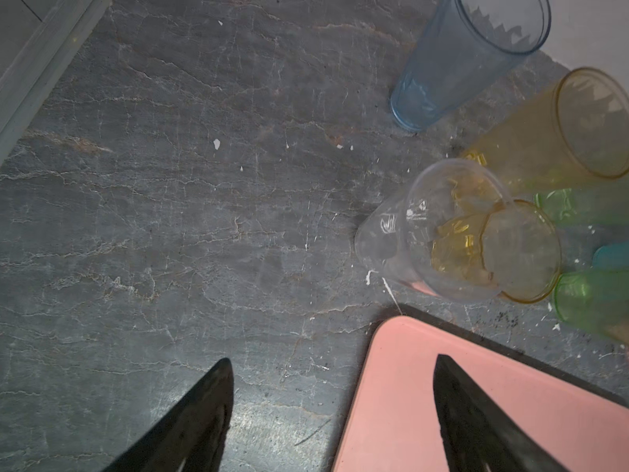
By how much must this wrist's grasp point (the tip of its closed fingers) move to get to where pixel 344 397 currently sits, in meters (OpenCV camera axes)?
(0.025, 0.105, 0.175)

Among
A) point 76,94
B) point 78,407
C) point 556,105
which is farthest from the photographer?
point 76,94

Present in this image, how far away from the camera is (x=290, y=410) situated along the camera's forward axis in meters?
0.263

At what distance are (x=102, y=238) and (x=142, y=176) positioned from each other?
0.205 ft

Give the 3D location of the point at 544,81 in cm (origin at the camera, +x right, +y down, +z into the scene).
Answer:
(34.0, -21.3, 35.3)

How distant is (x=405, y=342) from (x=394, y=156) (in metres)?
0.196

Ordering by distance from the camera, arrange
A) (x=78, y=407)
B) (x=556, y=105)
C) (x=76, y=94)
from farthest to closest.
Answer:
(x=76, y=94)
(x=78, y=407)
(x=556, y=105)

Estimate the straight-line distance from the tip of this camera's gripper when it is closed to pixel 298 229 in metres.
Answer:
0.193

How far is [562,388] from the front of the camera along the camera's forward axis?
11.90 inches

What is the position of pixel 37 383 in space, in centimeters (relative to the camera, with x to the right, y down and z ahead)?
(-22.4, 11.1, 24.0)

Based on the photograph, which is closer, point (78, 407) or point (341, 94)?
point (78, 407)

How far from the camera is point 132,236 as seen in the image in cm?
25.9

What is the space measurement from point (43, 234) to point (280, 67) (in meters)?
0.268

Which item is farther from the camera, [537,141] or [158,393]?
[158,393]

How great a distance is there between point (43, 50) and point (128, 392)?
1.121ft

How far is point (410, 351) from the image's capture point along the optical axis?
0.922ft

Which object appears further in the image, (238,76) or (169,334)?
(238,76)

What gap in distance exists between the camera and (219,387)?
9.1cm

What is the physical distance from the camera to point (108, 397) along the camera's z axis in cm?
24.5

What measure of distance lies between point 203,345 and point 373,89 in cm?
31.7

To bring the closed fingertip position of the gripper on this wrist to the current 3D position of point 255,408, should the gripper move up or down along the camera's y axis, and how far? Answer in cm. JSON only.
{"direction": "down", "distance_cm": 10.4}

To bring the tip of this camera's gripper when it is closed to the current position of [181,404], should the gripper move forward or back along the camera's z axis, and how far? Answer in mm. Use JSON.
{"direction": "back", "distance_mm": 17}

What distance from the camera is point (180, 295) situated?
0.260 metres

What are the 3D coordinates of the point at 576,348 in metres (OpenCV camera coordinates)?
(0.334, 0.134, 0.315)

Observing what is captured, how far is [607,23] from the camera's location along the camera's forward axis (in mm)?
313

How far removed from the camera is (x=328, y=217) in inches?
11.24

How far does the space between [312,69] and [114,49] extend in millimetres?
198
